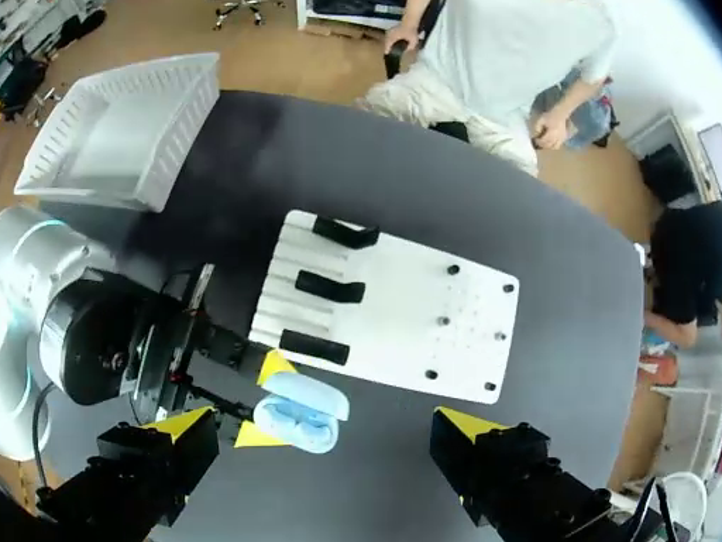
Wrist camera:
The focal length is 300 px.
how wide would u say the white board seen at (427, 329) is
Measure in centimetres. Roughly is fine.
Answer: 16 centimetres
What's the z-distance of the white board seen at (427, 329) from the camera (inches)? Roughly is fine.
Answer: 12 inches
